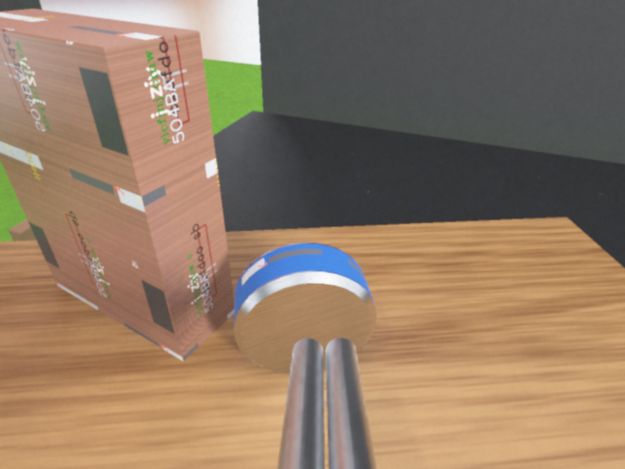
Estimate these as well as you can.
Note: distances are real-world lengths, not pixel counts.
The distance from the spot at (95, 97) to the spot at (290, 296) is 132 mm.
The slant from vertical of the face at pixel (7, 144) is 0°.
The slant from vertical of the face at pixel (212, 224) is 0°.
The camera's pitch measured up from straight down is 55°.
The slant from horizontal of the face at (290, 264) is 12°.
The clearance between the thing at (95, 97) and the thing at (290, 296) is 24 mm.
